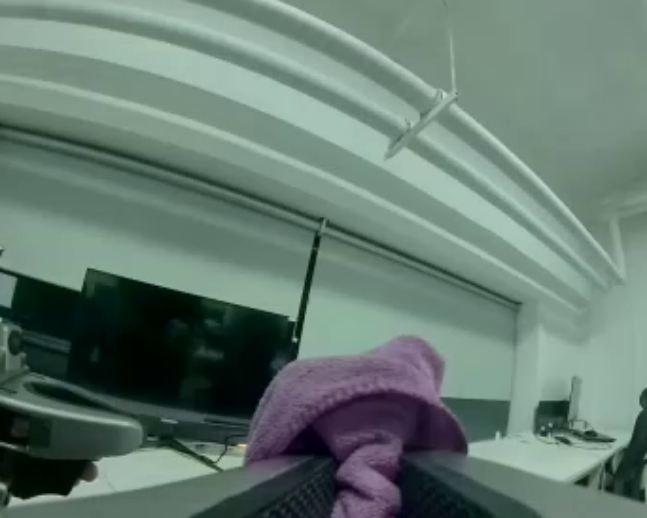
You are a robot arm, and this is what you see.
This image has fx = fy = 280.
sensor-to-cloth at (349, 396) distance (inches): 3.6
sensor-to-pixel (562, 450) distance (inches): 38.4
sensor-to-pixel (458, 114) distance (inches): 37.2
sensor-to-pixel (277, 452) distance (inches): 3.7
sensor-to-pixel (532, 99) distance (inches): 65.3
